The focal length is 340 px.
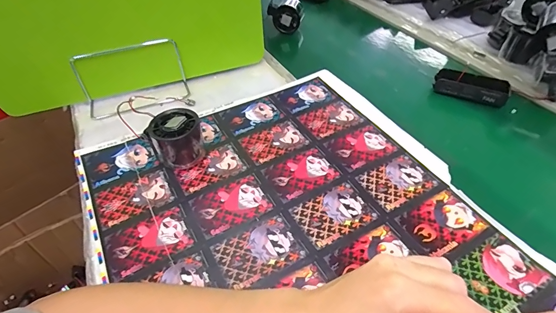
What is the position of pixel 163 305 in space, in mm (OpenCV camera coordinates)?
(-81, 105, 240)

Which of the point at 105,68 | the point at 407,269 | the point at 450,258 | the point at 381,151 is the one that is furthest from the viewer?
the point at 105,68

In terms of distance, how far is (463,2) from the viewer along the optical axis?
29.04 inches

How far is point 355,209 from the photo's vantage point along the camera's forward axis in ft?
1.214

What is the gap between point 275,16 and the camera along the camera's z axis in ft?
2.298

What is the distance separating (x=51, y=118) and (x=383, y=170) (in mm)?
882

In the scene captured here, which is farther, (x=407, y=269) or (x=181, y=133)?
(x=181, y=133)

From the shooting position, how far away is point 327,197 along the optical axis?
0.381 metres

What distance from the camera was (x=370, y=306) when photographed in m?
0.187

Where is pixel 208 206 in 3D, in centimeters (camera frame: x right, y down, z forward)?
(-7.7, 5.5, 37.3)

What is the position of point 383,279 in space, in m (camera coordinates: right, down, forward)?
(0.060, 0.069, 0.191)

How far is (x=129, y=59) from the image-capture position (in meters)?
0.510

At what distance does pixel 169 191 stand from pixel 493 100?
1.607 ft

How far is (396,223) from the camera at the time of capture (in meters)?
0.357

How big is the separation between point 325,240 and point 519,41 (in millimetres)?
512

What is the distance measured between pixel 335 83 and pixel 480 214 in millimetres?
287

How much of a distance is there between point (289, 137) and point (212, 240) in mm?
175

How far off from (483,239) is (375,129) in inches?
7.33

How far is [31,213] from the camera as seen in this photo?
664 millimetres

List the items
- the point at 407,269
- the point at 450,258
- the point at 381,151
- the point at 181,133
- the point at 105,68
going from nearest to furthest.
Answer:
the point at 407,269 → the point at 450,258 → the point at 181,133 → the point at 381,151 → the point at 105,68

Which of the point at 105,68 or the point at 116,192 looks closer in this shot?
the point at 116,192

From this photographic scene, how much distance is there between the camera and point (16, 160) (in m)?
0.931

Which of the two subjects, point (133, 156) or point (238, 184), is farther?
point (133, 156)
